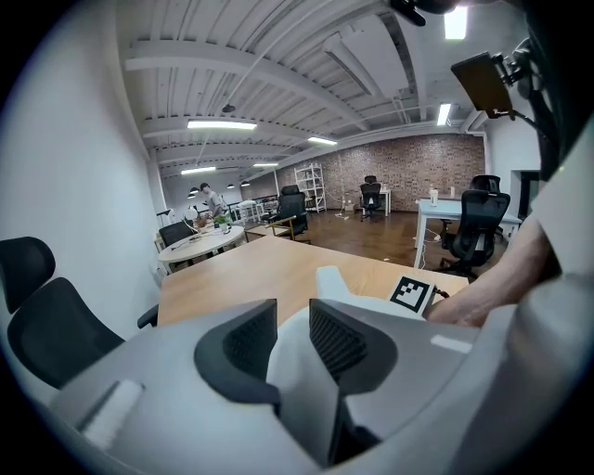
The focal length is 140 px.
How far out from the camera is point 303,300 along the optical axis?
42.9 cm

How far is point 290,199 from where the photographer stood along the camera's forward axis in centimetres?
216.8

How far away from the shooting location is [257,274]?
0.610m

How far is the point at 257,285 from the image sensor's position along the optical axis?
53.1 centimetres

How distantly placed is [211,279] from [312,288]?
48.6cm

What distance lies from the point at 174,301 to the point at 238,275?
30.9cm

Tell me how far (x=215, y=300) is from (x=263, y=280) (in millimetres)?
203

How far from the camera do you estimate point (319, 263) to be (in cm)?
63.1

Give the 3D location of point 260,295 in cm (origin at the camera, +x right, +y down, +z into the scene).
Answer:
(-13.5, 22.1, 47.3)

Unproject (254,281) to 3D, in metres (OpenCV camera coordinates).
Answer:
(-0.181, 0.198, 0.558)

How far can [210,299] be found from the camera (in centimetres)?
46.5

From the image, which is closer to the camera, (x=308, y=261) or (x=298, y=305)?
(x=298, y=305)

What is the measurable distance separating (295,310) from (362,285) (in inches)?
9.66

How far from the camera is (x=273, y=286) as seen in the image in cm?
51.8

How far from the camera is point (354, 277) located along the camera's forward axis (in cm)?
49.5
